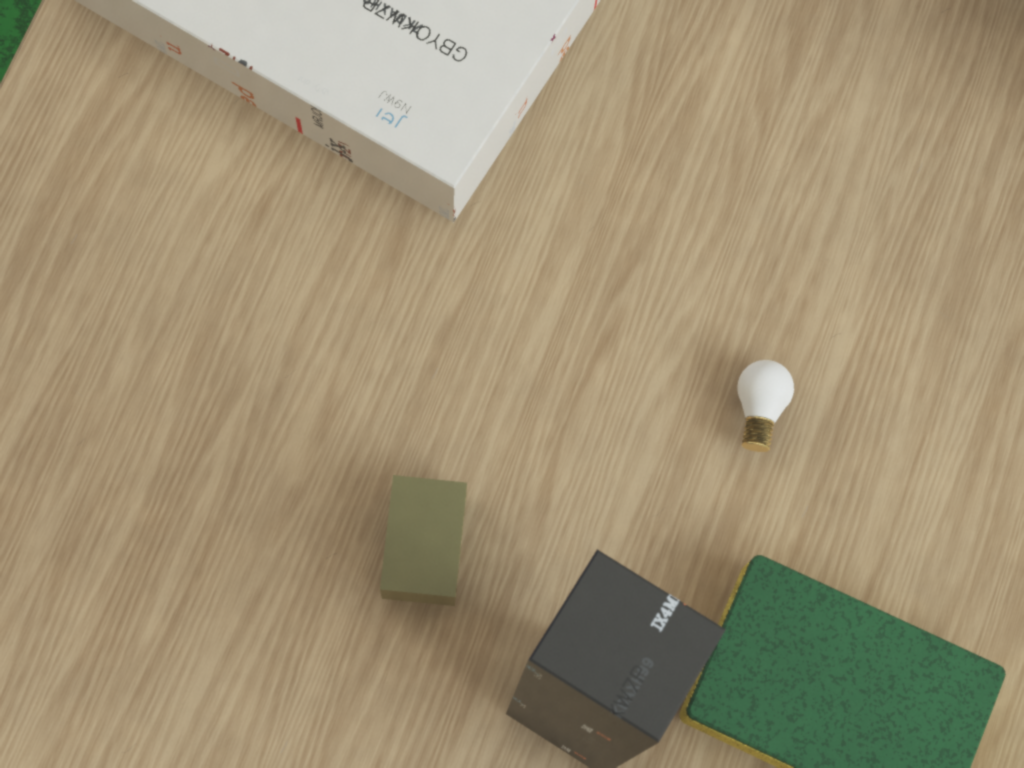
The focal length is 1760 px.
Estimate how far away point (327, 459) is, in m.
0.72
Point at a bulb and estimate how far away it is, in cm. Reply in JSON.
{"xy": [763, 401], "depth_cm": 71.4}
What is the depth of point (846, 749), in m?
0.67
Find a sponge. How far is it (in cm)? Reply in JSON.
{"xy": [836, 681], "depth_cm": 67.8}
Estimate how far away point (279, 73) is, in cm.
72.2
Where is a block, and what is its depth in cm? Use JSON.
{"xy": [423, 540], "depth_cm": 68.9}
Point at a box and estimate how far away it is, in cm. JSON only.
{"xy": [612, 666], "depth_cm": 51.6}
